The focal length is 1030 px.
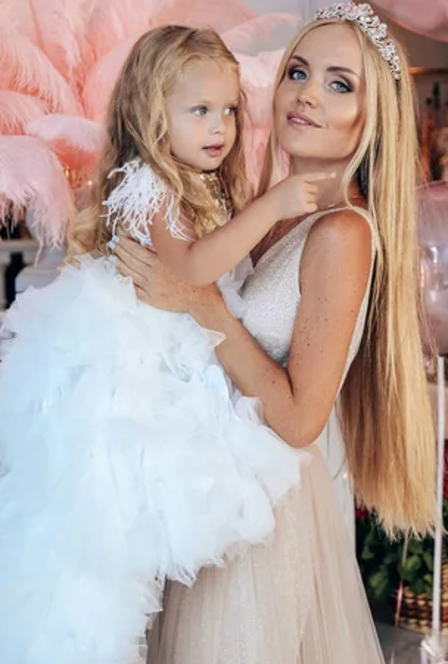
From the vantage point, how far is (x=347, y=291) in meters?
1.62

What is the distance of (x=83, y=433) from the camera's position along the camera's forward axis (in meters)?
1.58

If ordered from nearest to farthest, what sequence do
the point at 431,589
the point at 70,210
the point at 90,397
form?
the point at 90,397, the point at 70,210, the point at 431,589

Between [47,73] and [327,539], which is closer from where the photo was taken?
[327,539]

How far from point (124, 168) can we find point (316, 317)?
15.7 inches

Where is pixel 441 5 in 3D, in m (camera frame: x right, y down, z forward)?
(0.53, -0.79, 2.48)

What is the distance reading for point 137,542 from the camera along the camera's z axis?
5.09 ft

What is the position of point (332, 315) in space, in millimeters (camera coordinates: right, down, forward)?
(170, -27, 1620)

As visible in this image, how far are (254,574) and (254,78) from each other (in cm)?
108

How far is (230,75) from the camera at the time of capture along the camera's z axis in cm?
171

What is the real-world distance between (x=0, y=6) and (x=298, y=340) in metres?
1.15

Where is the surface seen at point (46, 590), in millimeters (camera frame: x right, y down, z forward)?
(-269, 392, 1567)

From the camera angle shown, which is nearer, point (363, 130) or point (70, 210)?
point (363, 130)

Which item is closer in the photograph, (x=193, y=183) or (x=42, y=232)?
(x=193, y=183)

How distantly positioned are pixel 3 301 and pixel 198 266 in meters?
1.63

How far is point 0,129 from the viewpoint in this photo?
2.22 m

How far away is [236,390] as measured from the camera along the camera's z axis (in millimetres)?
1679

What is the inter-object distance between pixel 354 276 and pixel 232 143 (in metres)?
0.32

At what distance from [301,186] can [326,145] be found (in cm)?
21

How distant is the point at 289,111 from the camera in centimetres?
174

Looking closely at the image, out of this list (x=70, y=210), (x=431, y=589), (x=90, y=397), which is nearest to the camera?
(x=90, y=397)

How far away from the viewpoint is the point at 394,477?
75.8 inches

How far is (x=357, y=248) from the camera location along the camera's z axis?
1.64m
